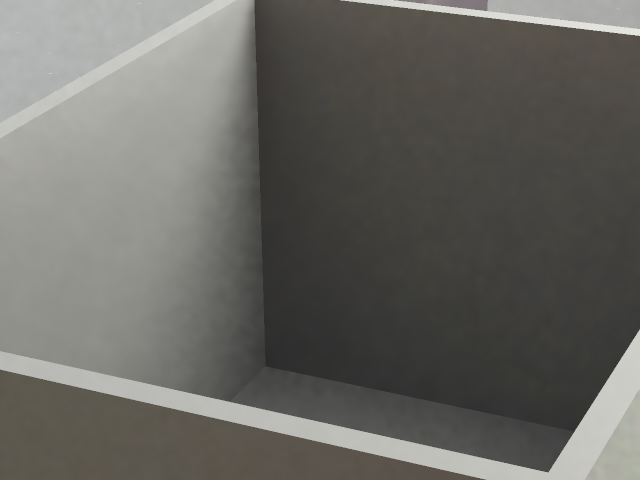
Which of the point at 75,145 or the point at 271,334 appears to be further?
the point at 271,334

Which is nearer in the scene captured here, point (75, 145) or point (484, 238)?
point (75, 145)

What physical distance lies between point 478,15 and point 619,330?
0.173 metres

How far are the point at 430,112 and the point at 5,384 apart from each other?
0.393 metres

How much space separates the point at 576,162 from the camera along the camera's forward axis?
85.6 centimetres

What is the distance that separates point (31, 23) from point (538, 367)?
118.07 inches

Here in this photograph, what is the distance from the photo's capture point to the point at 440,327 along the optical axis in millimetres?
926

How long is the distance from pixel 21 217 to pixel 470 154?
0.250m

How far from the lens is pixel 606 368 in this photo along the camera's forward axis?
2.930 feet

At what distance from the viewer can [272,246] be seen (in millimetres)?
952

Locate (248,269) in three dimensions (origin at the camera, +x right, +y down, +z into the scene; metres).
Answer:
(-0.038, 0.016, 0.944)

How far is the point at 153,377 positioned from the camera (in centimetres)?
86.4

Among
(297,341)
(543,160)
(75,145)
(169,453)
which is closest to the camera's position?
(169,453)

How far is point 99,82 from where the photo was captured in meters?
0.772

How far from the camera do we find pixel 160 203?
2.760 ft

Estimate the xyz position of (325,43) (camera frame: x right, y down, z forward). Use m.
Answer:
(0.003, -0.099, 0.890)

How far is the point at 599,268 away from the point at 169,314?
21.4cm

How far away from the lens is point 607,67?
0.831 meters

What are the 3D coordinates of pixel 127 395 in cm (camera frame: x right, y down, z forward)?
(-5.6, 4.5, 51.5)

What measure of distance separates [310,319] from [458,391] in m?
0.090

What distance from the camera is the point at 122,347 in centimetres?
83.0

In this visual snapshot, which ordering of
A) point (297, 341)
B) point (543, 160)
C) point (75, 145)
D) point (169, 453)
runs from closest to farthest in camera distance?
point (169, 453) → point (75, 145) → point (543, 160) → point (297, 341)
